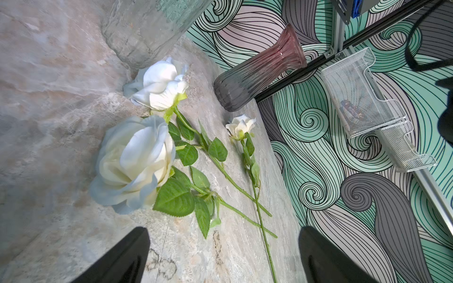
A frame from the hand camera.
Query: Knock the purple-brown vase into the white rose near (136, 158): which way does the white rose near (136, 158) go on camera, right or left? Return JSON.
Result: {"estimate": "left"}
Query: Which direction in the picture, right or left, would the purple-brown vase travel if it were pushed directly toward the gripper? Return JSON.
Result: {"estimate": "left"}
Query: A scan reads the image's pixels row by row starting from the bottom. Which does it reach first, the white rose near (136, 158) or the purple-brown vase? Return JSON.
Result: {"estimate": "the white rose"}
Query: Which side of the white rose near (136, 158) do I put my fingers on to slide it closer to the gripper, left or right, in the camera view? Return JSON.
Result: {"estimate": "left"}
Query: If a torch held at the camera lights two identical objects, which ends up lit more weakly, the purple-brown vase or the white rose near (136, 158)? Return JSON.
Result: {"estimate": "the purple-brown vase"}
